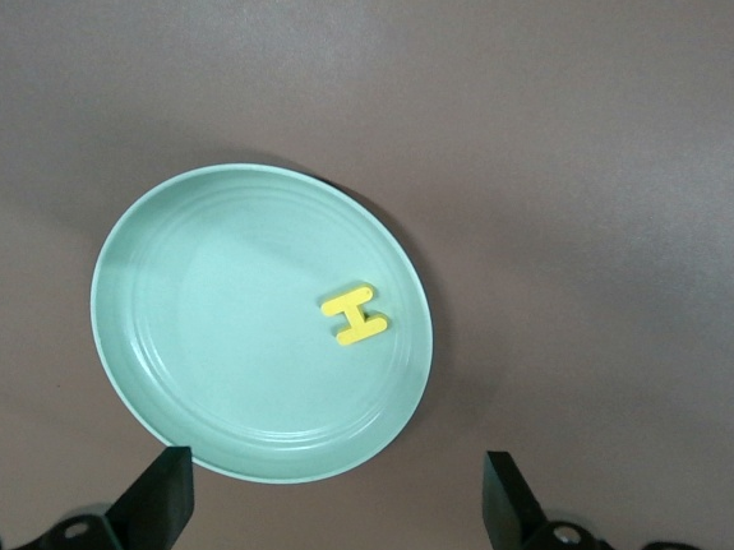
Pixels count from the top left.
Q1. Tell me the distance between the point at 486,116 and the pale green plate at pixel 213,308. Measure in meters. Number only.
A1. 0.193

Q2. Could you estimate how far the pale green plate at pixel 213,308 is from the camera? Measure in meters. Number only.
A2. 0.304

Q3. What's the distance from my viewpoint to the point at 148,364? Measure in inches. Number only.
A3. 12.3

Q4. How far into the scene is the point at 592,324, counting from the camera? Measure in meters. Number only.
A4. 0.287

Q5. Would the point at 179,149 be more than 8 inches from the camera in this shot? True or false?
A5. True

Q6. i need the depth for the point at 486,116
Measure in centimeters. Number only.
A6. 25.9

